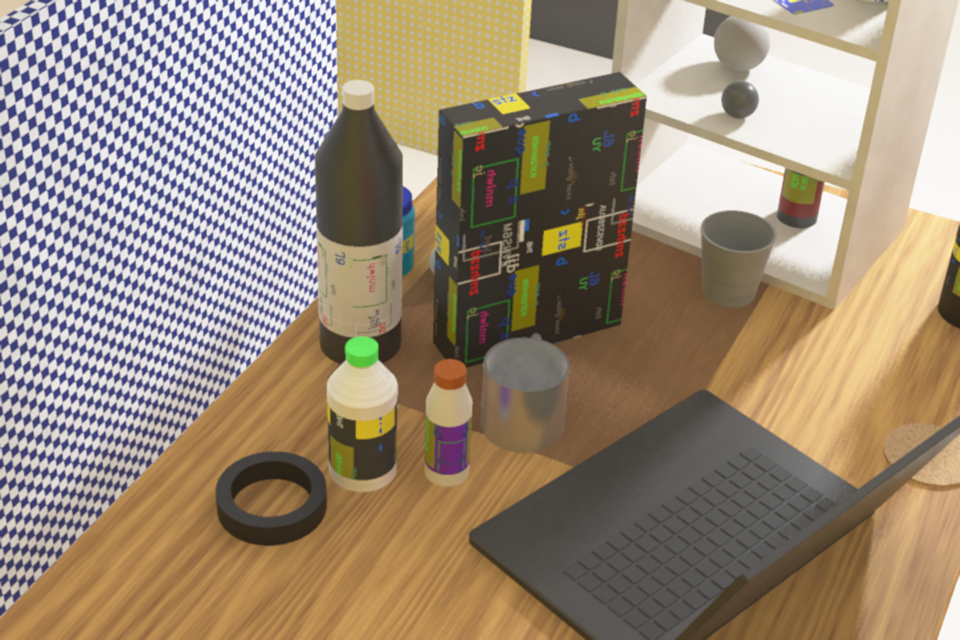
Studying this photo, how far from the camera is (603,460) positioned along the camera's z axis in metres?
1.57

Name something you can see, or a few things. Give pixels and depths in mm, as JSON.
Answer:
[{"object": "bottle", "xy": [448, 425], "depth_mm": 1502}]

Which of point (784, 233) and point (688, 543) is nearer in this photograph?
point (688, 543)

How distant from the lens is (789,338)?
1758 mm

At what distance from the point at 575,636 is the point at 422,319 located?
0.48m

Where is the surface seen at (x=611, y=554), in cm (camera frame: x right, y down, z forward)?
(12.1, 21.5, 146.6)

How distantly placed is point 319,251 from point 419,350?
0.548 ft

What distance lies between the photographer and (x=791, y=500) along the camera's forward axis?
153.2cm

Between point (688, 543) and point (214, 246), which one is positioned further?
point (214, 246)

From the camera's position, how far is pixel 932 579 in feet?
4.84

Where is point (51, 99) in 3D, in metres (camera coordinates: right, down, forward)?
(-0.458, -0.236, 1.706)

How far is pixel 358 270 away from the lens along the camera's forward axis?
5.289ft

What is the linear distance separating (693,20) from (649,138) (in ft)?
0.49

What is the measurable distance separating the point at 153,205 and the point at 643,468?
2.424ft

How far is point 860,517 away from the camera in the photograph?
4.816ft

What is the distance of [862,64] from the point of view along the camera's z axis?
12.291 ft

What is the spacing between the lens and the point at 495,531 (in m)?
1.49

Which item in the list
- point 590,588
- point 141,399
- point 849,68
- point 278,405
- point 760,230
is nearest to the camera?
point 590,588
